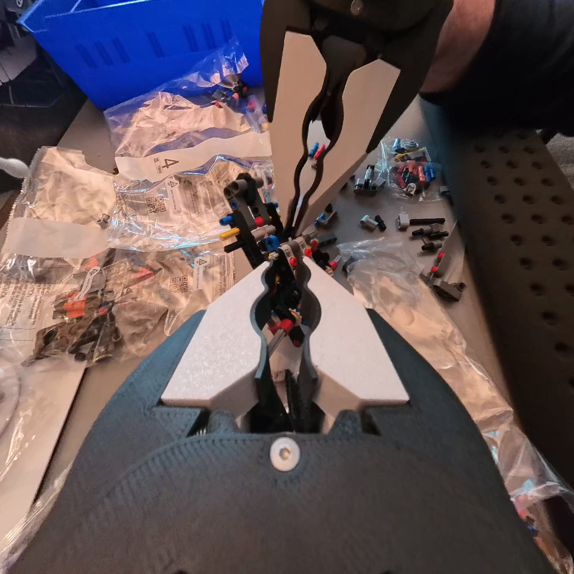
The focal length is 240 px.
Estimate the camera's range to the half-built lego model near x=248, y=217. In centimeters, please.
15.8 centimetres

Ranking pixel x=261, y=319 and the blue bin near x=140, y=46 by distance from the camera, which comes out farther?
the blue bin near x=140, y=46

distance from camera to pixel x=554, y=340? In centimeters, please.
16.1 centimetres

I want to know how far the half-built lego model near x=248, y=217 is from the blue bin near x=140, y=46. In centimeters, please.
34.0 centimetres

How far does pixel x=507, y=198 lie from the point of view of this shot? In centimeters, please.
21.1 centimetres

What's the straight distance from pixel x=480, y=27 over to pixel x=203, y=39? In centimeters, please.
30.3 centimetres

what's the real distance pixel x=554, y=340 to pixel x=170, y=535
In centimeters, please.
23.2 centimetres

